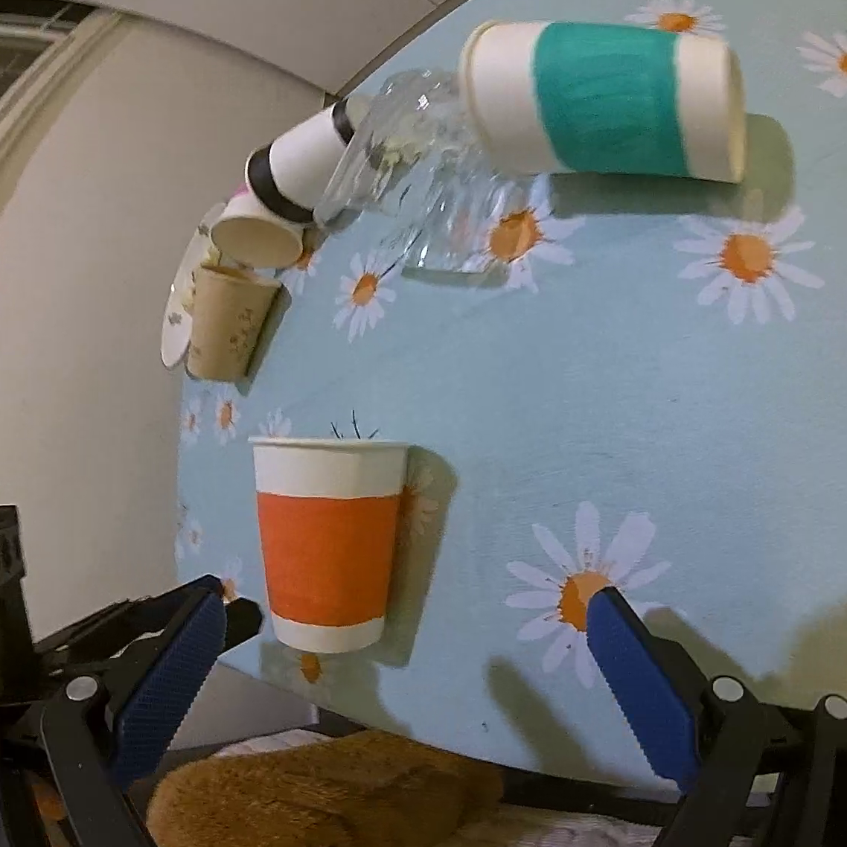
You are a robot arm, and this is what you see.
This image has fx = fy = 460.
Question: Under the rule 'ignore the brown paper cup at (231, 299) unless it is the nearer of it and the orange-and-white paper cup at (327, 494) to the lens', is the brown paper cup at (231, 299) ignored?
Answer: Yes.

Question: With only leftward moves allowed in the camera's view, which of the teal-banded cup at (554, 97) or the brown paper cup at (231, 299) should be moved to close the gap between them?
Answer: The teal-banded cup.

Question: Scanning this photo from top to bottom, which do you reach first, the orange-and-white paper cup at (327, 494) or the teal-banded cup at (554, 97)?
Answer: The teal-banded cup.

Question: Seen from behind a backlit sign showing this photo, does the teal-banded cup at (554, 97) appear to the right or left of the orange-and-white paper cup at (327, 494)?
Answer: Left.

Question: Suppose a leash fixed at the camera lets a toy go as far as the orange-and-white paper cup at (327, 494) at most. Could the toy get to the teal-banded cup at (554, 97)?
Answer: Yes.

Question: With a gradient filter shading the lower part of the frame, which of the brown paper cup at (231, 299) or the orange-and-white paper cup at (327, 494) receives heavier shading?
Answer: The orange-and-white paper cup.

